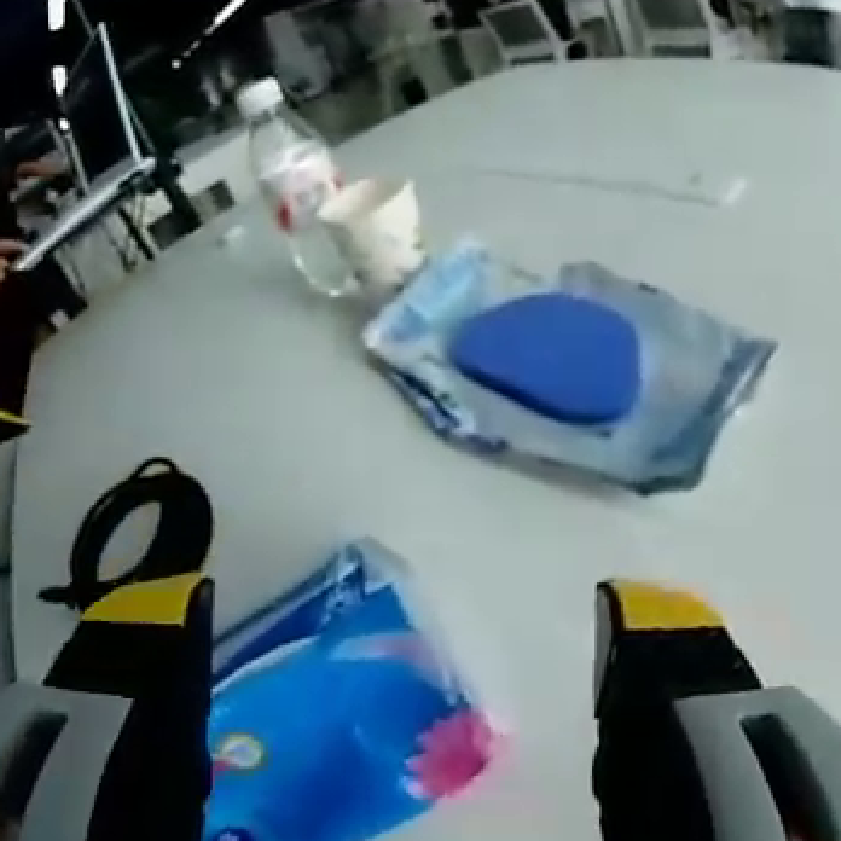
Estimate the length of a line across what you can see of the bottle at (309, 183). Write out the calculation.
Actual span ≈ 5.5 cm
Endpoints: (267, 201), (336, 172)
Apparent span = sqrt((336 - 267)^2 + (201 - 172)^2) = 75 px
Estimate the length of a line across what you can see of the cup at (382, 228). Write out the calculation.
Actual span ≈ 5.6 cm
Endpoints: (342, 255), (417, 207)
Apparent span = sqrt((417 - 342)^2 + (255 - 207)^2) = 89 px
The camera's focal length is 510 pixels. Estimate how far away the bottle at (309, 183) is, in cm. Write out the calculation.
Depth = focal length * actual span / apparent span = 510 * 5.5 / 75 = 37.4 cm
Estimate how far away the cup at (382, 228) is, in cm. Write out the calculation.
Depth = focal length * actual span / apparent span = 510 * 5.6 / 89 = 32.1 cm
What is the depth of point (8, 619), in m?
0.270
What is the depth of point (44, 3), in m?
2.620
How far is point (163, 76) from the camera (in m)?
3.938
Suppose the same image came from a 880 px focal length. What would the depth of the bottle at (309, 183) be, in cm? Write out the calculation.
Depth = focal length * actual span / apparent span = 880 * 5.5 / 75 = 64.5 cm
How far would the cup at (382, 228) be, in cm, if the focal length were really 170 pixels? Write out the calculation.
Depth = focal length * actual span / apparent span = 170 * 5.6 / 89 = 10.7 cm
